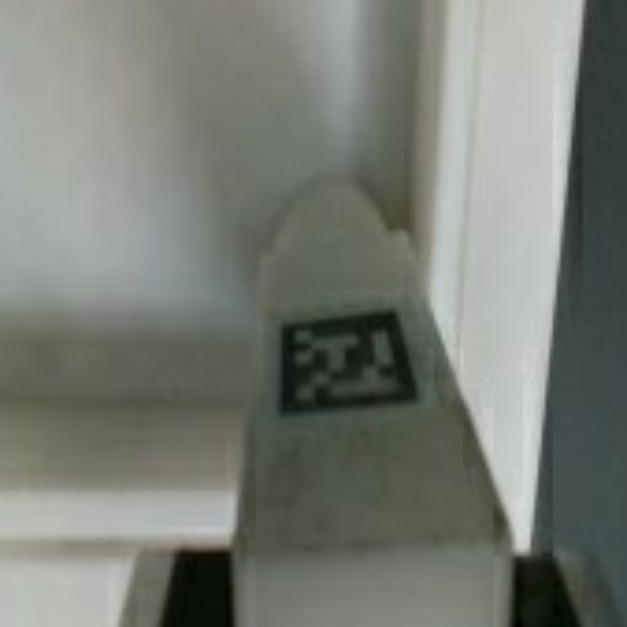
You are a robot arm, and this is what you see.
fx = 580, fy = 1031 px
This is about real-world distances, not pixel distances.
Give an estimate of the distance between point (476, 395) and point (621, 239).
=> Around 2.2 inches
Please tell me the depth of point (602, 294) as seen from the camera.
=> Around 6.3 inches
How far does the camera sit from point (543, 365)?
=> Around 5.2 inches
Estimate how far from the lens point (621, 239) is.
=> Around 6.2 inches
Depth reading at point (209, 424)?
=> Around 5.9 inches
Could you estimate how far point (476, 395) is from the camera?
=> Around 5.2 inches
